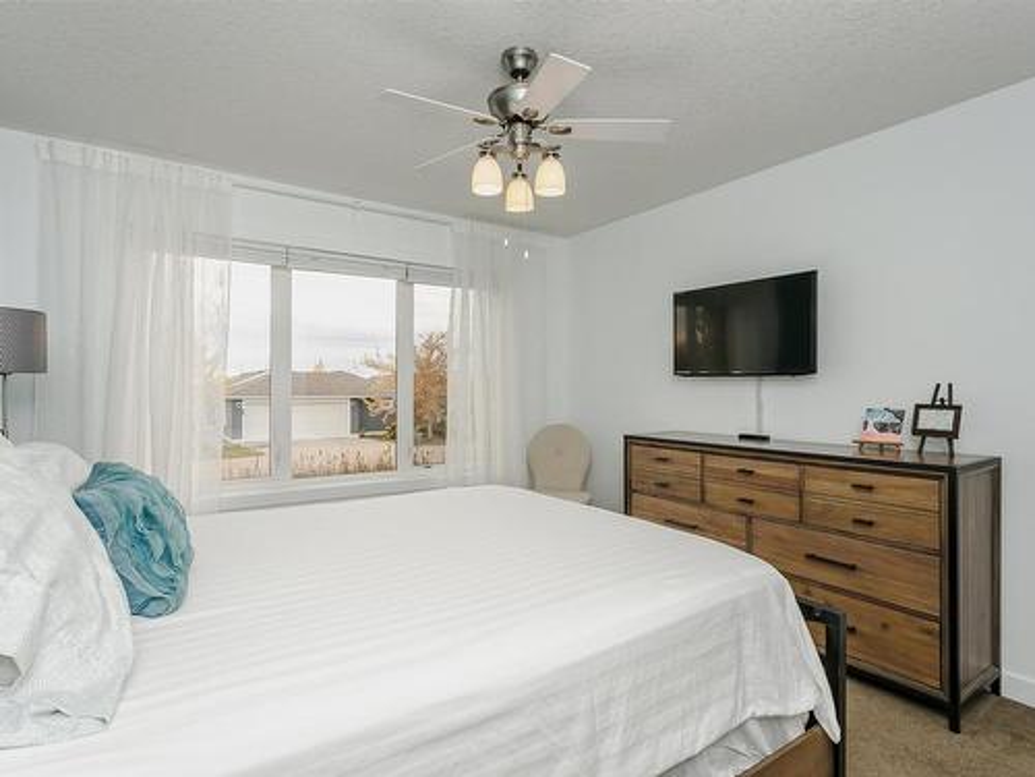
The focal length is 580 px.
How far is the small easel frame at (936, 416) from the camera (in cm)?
257.6
